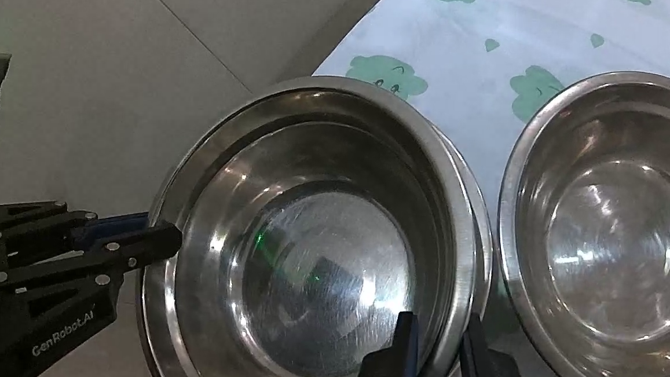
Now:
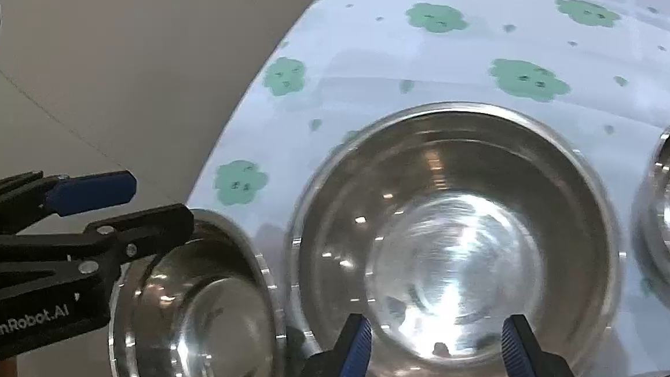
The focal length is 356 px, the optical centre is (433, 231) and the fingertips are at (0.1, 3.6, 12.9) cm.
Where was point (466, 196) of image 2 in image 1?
[652, 174]
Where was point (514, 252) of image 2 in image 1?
out of view
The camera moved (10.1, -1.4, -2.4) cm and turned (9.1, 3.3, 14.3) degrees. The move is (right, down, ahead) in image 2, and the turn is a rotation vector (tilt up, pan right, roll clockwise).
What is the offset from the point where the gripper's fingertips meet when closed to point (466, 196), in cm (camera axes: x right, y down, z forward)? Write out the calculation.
Same point in image 1: (652, 174)
Lens distortion: too large to triangulate
Estimated depth ≈ 24.0 cm
Right of the camera = (x - centre x) · depth / focal length = (466 - 433) · 24.0 / 356 = 2.2 cm
Down from the camera = (y - centre y) · depth / focal length = (196 - 231) · 24.0 / 356 = -2.4 cm
From the fingertips = (right, down, depth) - fingertips = (2.2, -2.4, 24.0) - (0.1, 3.6, 12.9) = (2.1, -6.0, 11.1) cm
Would the fingertips close on that exact spot? no
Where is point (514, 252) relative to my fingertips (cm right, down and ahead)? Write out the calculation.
Same point in image 1: out of view, so can't triangulate
Estimated depth ≈ 22.6 cm
Right of the camera ≈ 5.3 cm
Down from the camera ≈ 1.4 cm
From the fingertips = (right, down, depth) - fingertips = (5.3, 1.4, 22.6) - (0.1, 3.6, 12.9) = (5.2, -2.2, 9.7) cm
Would the fingertips close on that exact spot? no
